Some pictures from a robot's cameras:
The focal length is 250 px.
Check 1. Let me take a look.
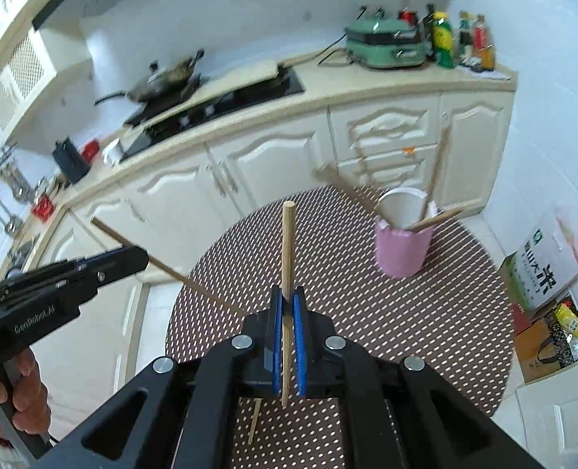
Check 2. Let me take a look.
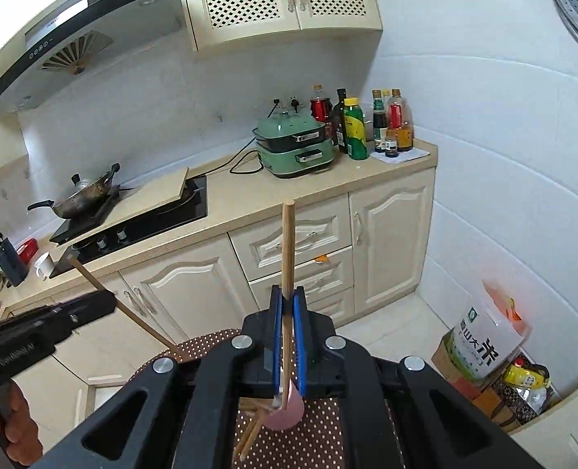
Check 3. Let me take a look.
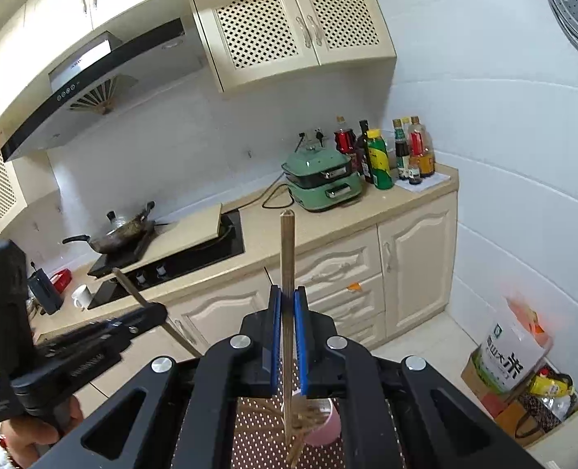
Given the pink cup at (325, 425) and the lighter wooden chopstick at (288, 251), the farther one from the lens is the pink cup.
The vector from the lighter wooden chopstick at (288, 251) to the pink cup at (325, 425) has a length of 12.8 in.
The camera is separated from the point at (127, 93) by 34.2 in.
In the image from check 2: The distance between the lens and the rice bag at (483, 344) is 23.5 in.
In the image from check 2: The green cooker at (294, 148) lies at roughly 31.4 in from the camera.
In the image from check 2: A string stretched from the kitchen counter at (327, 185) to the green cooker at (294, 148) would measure 6.4 in.
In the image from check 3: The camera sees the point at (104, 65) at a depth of 18.8 in.
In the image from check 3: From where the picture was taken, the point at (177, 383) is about 2.4 in away.
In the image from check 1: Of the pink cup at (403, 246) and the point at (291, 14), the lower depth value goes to the pink cup at (403, 246).
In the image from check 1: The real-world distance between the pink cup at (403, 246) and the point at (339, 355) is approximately 10.1 in.
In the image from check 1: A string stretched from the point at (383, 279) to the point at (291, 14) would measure 46.4 in.
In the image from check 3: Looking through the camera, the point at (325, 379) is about 2.7 in away.
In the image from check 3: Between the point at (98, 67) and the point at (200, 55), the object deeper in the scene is the point at (200, 55).
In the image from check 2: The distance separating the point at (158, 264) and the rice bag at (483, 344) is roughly 43.2 in.
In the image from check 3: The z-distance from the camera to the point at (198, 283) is 30.2 in.
